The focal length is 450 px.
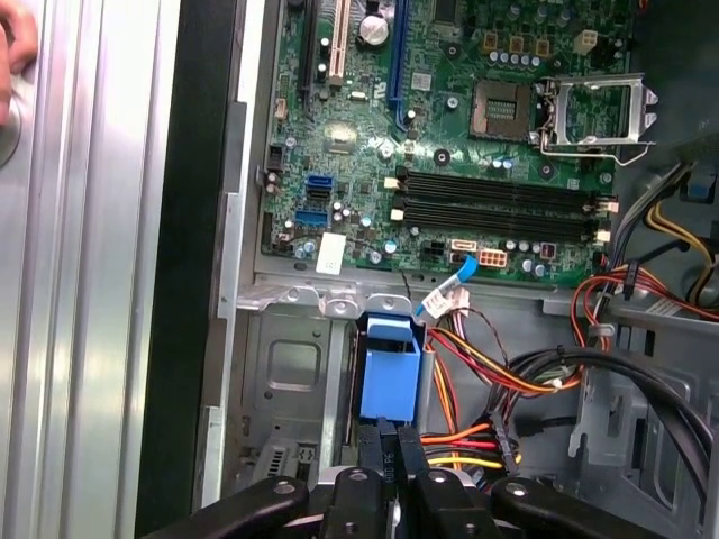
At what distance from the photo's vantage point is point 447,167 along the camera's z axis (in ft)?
1.02

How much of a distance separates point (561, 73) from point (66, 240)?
1.229 ft

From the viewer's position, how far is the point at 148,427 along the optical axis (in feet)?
0.50

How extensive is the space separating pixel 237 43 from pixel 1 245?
0.911ft

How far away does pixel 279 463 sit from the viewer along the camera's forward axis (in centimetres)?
28.5

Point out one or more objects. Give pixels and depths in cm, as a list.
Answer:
- disk (389, 376): 17.0 cm

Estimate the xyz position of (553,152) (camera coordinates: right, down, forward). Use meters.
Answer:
(0.137, -0.087, 0.311)

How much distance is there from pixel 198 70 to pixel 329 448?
14.7 centimetres

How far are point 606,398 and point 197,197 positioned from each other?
265 millimetres

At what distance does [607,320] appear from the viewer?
301 mm

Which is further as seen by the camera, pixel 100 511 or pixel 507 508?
pixel 100 511

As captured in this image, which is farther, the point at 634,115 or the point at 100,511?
the point at 100,511

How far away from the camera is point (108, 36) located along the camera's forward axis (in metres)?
0.32

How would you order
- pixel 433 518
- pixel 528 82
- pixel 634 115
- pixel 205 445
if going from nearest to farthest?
pixel 433 518 → pixel 205 445 → pixel 634 115 → pixel 528 82

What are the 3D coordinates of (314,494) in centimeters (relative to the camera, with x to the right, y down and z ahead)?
(-1.1, 5.5, 11.1)

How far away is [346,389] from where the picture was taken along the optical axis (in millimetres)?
175

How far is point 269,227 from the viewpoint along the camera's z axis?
0.30 meters

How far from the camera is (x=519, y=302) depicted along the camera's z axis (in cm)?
32.6
